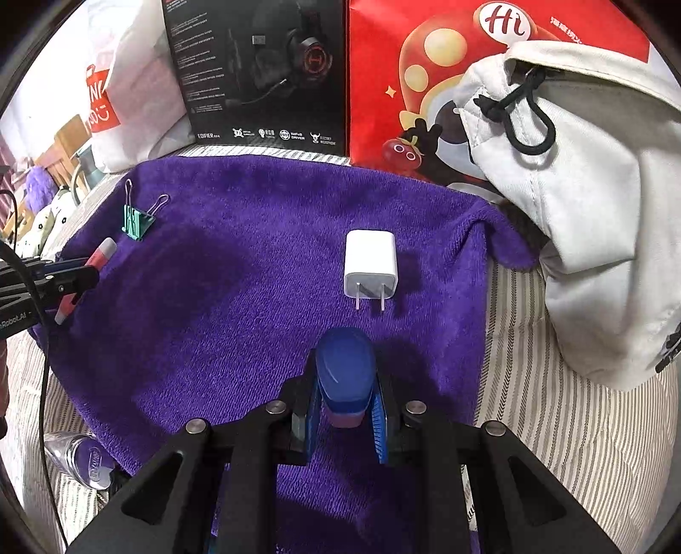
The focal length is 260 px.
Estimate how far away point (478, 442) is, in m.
0.063
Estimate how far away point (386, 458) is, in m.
0.065
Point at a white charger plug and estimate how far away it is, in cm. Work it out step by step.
Position in the image: (370, 264)
Edge pixels: (370, 299), (372, 230)
Size in the image = sqrt((372 - 370)^2 + (299 - 230)^2) = 69 px
Real size: about 3.7 cm
Depth = focal length * real size / size in the image = 260 * 3.7 / 69 = 13.9 cm
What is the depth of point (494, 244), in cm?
14.8
